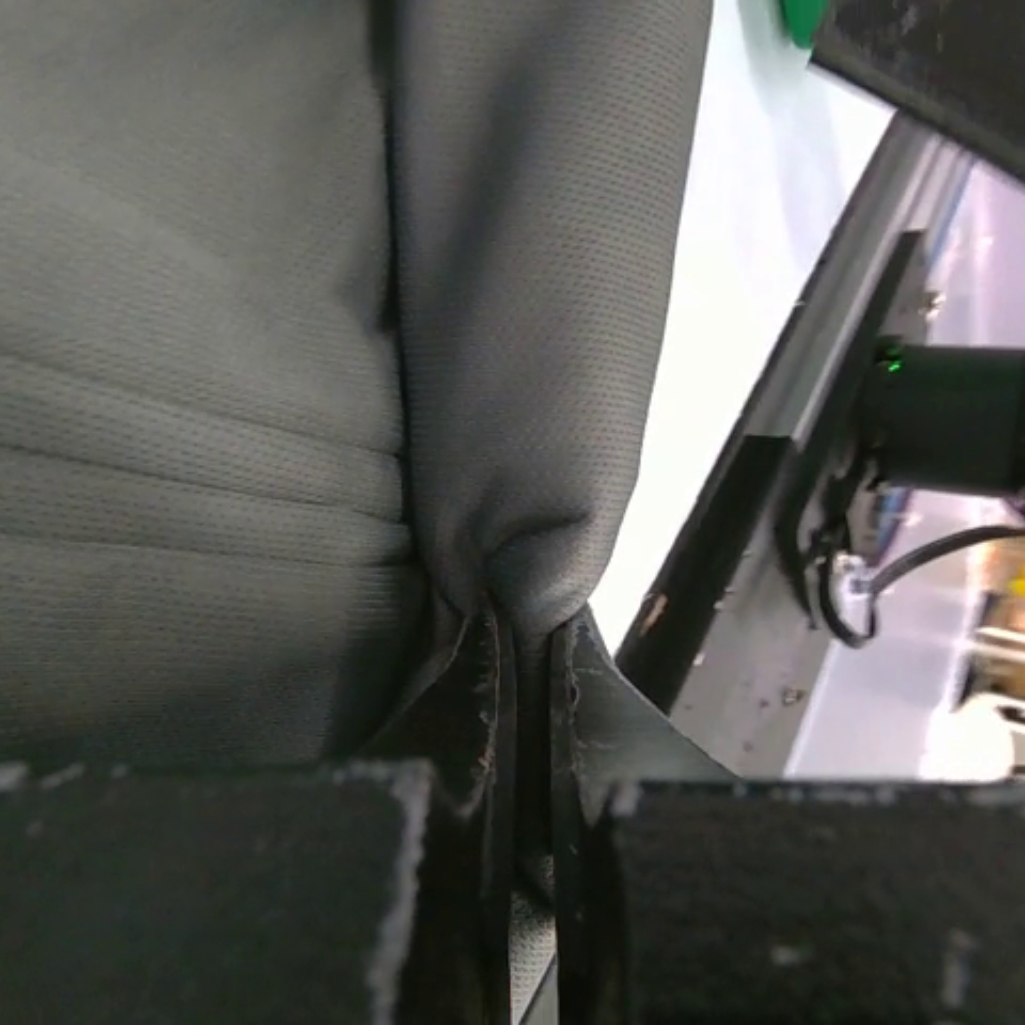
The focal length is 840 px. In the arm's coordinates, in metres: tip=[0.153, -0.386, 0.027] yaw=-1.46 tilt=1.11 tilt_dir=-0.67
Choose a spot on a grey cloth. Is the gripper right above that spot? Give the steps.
Grey cloth: pixel (184, 246)
Spot straight below the gripper: (451, 600)
Offset right in the picture ~ -0.052 m
Offset up in the picture ~ 0.060 m
Picture right, in the arm's axes = (cos(yaw), sin(yaw)) = (cos(-1.46), sin(-1.46)) = (0.111, -0.994)
Picture up, in the arm's axes = (-sin(yaw), cos(yaw)) = (0.994, 0.111)
Move = offset right * picture right + offset up * picture up = -0.052 * (0.111, -0.994) + 0.060 * (0.994, 0.111) = (0.054, 0.058) m
New position = tip + move = (0.153, -0.386) + (0.054, 0.058) = (0.207, -0.328) m
Length of the move = sqrt(0.054**2 + 0.058**2) = 0.079 m
Lined up (within 0.02 m)? 0.079 >= 0.02, so no
